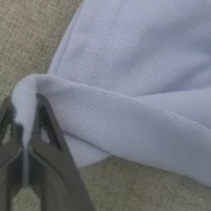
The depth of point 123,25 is fourteen centimetres.
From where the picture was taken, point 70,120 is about eleven centimetres away.
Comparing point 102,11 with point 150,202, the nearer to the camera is point 102,11.
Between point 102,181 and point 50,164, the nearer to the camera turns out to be point 50,164.
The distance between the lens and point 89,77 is fourteen centimetres.
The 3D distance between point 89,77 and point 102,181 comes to five centimetres.
